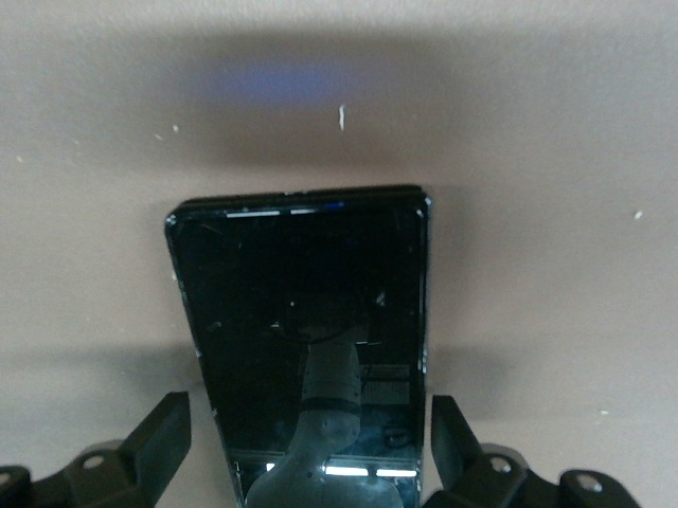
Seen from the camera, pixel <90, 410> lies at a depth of 0.151m.
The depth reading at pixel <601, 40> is 0.099m.
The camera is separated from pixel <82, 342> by 0.137m.
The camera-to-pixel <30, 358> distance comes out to 0.140m.
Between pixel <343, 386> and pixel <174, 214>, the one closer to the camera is pixel <174, 214>.
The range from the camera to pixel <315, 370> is 0.128m.
